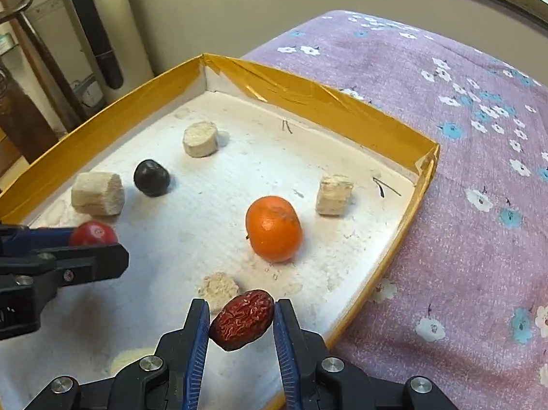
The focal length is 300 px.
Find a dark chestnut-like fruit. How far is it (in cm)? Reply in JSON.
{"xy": [152, 177], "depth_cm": 19.5}
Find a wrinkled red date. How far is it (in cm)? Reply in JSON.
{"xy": [244, 319], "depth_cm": 11.5}
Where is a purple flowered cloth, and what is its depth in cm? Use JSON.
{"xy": [456, 313], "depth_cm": 13.3}
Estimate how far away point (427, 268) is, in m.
0.153
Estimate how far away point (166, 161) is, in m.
0.227
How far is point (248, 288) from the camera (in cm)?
16.2
